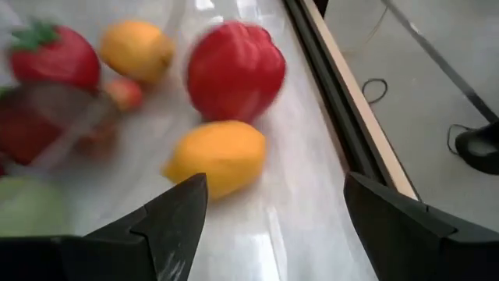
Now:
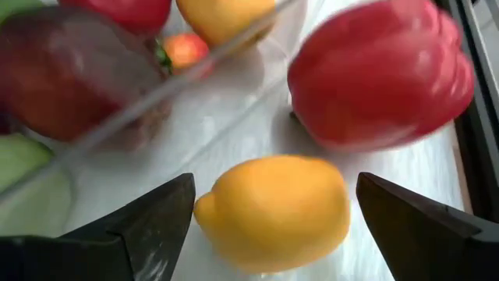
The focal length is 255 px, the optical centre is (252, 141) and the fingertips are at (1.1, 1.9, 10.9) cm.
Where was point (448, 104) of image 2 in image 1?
[269, 73]
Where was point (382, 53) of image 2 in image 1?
[221, 55]
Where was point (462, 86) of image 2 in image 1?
[275, 62]
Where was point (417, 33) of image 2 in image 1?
[235, 40]
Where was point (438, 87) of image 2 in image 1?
[255, 65]
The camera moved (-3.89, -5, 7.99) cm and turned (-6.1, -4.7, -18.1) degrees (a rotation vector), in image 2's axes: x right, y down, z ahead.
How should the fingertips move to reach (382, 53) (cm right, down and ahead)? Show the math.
In image 1: (221, 55)
Lens distortion: small
Corrected for the turn = (221, 55) rotated by (6.1, 4.7, 18.1) degrees = (275, 22)
Disparity in x = 275 - 382 = -107 px
Pixels from centre = 275 - 252 = 23 px
Depth = (focal length * move right - pixels from centre * move ahead) / disparity = (255 * (-3.89) - 23 * 7.99) / (-107) = (-991.95 - 183.77) / (-107) = -1175.72 / (-107) = 11.0 cm
Right of the camera = (x - centre x) * depth / focal length = (382 - 252) * 11.0 / 255 = 5.6 cm
Down from the camera = (y - centre y) * depth / focal length = (53 - 141) * 11.0 / 255 = -3.8 cm
Offset = (right, down, depth) - fingertips = (5.6, -3.8, 11.0) - (1.1, 1.9, 10.9) = (4.5, -5.7, 0.1) cm
Between the fingers? no
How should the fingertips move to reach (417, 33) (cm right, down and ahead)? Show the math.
In image 1: (235, 40)
Lens distortion: small
Corrected for the turn = (235, 40) rotated by (6.1, 4.7, 18.1) degrees = (294, 10)
Disparity in x = 294 - 417 = -123 px
Pixels from centre = 294 - 252 = 42 px
Depth = (focal length * move right - pixels from centre * move ahead) / disparity = (255 * (-3.89) - 42 * 7.99) / (-123) = (-991.95 - 335.58) / (-123) = -1327.53 / (-123) = 10.8 cm
Right of the camera ~ 7.1 cm
Down from the camera ~ -4.7 cm
Offset = (right, down, depth) - fingertips = (7.1, -4.7, 10.8) - (1.1, 1.9, 10.9) = (6.0, -6.6, -0.1) cm
Between the fingers? no
